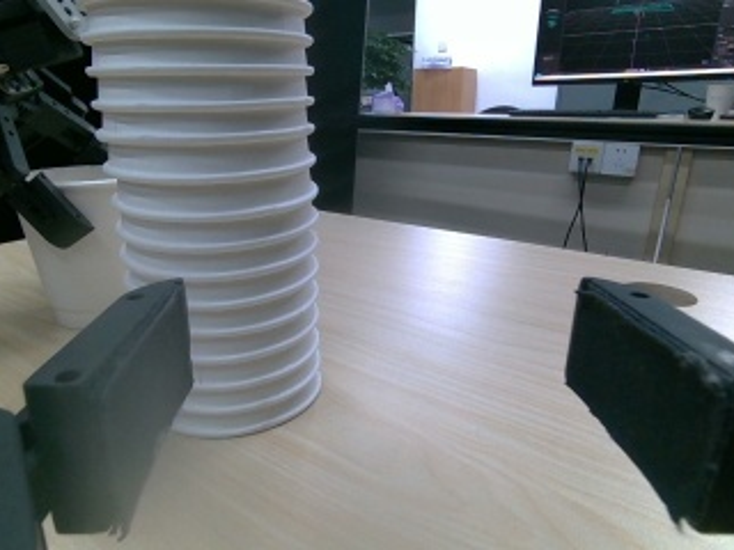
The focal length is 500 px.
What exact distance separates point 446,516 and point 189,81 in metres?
0.174

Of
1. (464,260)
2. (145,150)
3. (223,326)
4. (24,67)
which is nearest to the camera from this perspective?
(145,150)

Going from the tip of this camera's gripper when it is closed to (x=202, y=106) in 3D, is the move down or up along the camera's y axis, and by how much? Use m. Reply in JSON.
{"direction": "up", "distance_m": 0.063}

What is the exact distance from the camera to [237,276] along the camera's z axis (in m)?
0.190

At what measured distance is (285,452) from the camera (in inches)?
8.01

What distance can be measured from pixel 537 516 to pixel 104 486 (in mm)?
156

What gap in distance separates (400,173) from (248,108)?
5.547 ft

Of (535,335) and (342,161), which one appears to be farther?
(342,161)

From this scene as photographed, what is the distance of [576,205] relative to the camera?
1540 mm

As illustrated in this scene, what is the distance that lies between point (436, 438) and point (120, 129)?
176mm

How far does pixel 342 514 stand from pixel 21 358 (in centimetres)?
21.4

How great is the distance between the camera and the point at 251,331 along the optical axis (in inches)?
7.85

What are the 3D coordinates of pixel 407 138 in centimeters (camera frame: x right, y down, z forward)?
(13.9, -48.3, 177.5)

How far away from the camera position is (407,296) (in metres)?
0.372

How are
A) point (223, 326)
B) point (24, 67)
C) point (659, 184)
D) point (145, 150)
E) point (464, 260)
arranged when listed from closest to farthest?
point (145, 150) < point (223, 326) < point (24, 67) < point (464, 260) < point (659, 184)

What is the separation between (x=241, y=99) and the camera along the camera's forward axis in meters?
0.172

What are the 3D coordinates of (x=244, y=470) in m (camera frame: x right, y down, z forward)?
(-0.048, 0.077, 0.192)

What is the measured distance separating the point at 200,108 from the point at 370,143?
1.746 meters

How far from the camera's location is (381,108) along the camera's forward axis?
2003mm

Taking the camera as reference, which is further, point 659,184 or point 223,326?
point 659,184

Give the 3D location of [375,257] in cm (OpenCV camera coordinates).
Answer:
(0.7, -1.6, 45.9)

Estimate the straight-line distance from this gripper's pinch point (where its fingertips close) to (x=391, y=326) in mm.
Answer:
213

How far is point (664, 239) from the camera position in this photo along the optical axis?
144.9 cm

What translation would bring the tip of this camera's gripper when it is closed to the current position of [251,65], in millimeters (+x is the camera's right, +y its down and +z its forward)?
(-41, -78, 55)

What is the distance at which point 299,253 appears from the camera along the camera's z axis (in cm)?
20.7

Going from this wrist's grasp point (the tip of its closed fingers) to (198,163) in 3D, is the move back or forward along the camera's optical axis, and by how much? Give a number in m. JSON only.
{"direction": "forward", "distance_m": 0.061}
